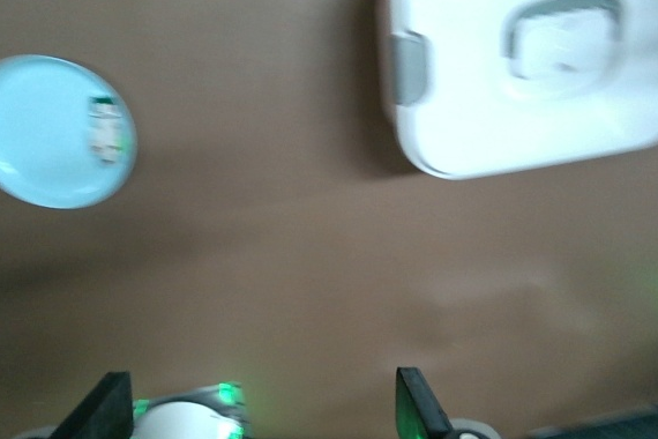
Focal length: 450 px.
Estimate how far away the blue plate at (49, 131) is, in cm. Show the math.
Actual size ≈ 18.3 cm
Edges: (25, 199), (71, 62)
Size in pixels = √((71 - 25)² + (199 - 62)²) = 145 px
Depth = focal length × actual size / size in pixels = 450 × 18.3 / 145 = 56.8 cm
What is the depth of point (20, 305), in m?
0.626
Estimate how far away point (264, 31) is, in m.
0.542
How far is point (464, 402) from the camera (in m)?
0.803
